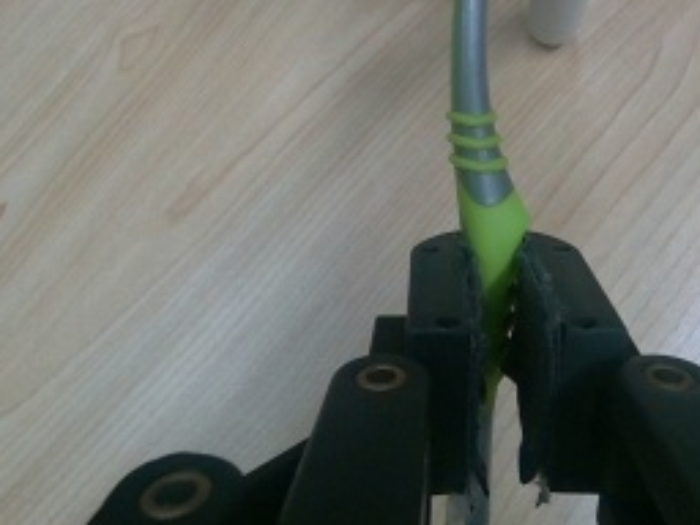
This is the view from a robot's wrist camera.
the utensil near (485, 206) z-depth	0.10 m
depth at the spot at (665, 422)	0.06 m
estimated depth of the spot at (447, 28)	0.21 m
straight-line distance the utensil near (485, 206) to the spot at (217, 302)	0.13 m
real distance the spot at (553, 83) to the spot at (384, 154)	0.06 m
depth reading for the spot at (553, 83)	0.19 m
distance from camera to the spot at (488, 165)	0.10 m
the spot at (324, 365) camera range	0.19 m
